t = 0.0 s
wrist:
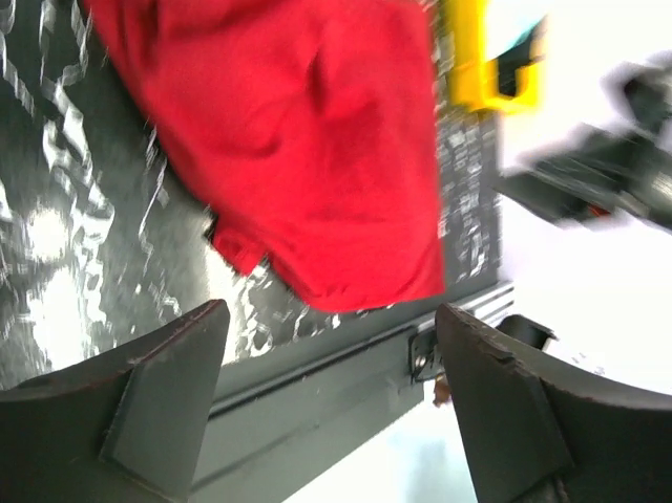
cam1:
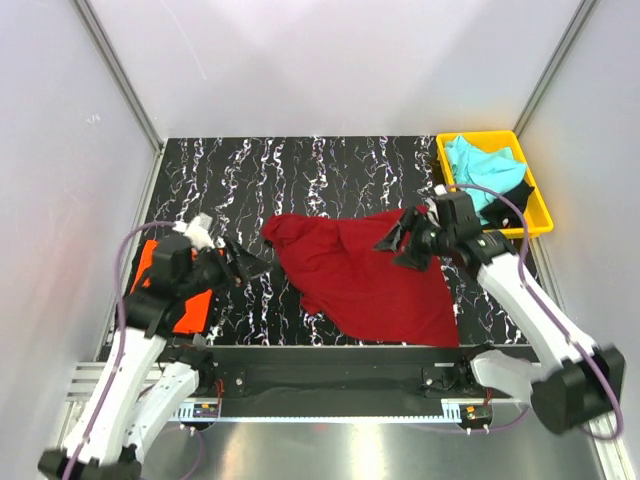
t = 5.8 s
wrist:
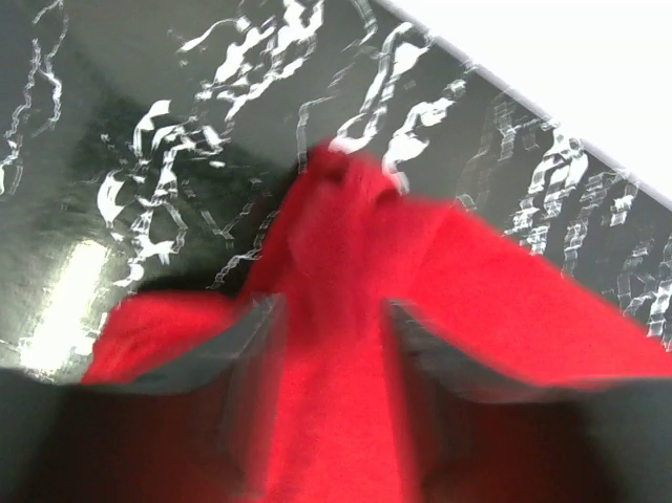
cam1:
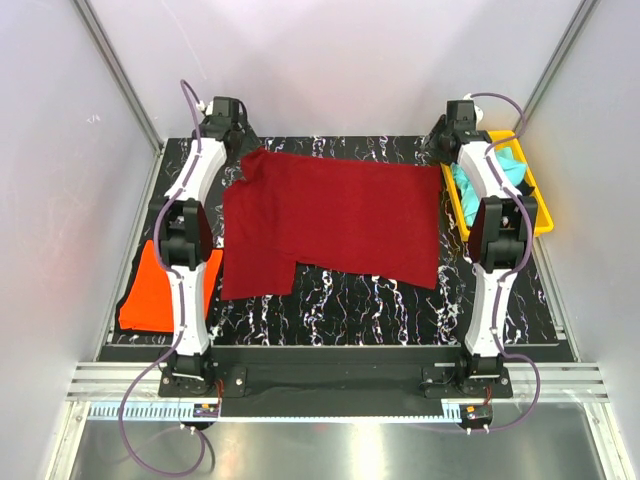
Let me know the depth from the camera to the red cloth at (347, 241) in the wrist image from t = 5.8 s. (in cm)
25.9 centimetres.
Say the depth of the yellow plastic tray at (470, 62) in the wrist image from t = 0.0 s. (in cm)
61.5 centimetres.
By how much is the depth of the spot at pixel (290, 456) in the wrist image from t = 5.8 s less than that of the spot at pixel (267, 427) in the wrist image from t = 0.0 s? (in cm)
11.6 centimetres.
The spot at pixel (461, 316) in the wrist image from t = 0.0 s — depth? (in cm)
12.3 centimetres.
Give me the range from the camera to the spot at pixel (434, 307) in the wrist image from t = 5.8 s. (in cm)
30.7 centimetres.
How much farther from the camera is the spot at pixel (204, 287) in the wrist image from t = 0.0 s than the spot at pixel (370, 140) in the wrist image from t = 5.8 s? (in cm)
6.3 centimetres.
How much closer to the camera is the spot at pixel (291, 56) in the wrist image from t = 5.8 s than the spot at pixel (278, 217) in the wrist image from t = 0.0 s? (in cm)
8.9 centimetres.
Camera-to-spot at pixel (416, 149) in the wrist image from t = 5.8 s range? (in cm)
29.4 centimetres.
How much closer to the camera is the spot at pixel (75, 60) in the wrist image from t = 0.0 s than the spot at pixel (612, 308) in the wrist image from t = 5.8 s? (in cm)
10.4 centimetres.
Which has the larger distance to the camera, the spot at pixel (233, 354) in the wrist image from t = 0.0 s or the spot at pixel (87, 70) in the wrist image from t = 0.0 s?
The spot at pixel (233, 354) in the wrist image from t = 0.0 s.
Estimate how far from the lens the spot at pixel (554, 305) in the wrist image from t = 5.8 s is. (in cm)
33.9 centimetres.
